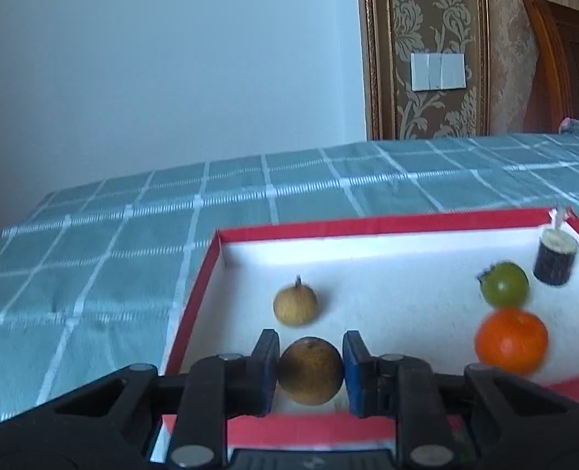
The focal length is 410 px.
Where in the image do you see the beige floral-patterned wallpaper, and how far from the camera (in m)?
(433, 3), 0.807 m

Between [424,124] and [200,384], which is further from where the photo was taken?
[424,124]

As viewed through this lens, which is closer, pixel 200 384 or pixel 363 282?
pixel 200 384

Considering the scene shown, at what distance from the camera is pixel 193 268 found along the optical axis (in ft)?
1.174

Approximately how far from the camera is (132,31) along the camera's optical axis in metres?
0.685

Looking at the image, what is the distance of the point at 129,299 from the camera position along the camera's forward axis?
0.320 metres

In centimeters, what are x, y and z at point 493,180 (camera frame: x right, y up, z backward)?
(26.3, 7.2, -47.9)

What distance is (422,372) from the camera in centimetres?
9.3

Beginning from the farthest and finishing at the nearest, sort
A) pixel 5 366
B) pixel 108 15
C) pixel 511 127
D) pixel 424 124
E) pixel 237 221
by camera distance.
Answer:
pixel 511 127 > pixel 424 124 > pixel 108 15 > pixel 237 221 > pixel 5 366

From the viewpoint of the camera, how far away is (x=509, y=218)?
327mm

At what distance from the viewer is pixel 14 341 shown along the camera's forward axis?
27.4 centimetres

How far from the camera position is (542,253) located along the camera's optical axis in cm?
27.4

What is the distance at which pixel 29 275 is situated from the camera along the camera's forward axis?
14.66 inches

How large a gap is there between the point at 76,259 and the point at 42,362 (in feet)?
0.538

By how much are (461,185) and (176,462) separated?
19.19 inches

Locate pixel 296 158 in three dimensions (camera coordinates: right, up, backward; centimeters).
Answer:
(1.0, 11.5, -61.1)

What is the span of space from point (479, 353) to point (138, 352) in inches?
8.74

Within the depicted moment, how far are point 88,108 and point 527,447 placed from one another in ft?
2.769
